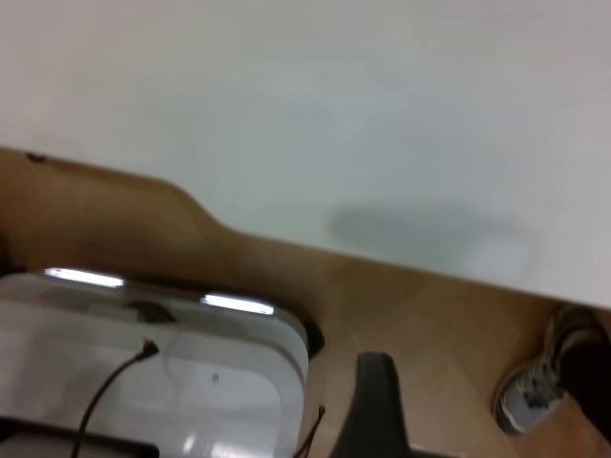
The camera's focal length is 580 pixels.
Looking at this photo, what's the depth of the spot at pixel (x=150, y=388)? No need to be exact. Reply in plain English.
Looks like 71 centimetres.
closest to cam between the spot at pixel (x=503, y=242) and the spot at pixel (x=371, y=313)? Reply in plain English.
The spot at pixel (x=503, y=242) is closer.
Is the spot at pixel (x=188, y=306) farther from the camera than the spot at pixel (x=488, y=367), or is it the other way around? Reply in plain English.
Looks like the spot at pixel (x=488, y=367).
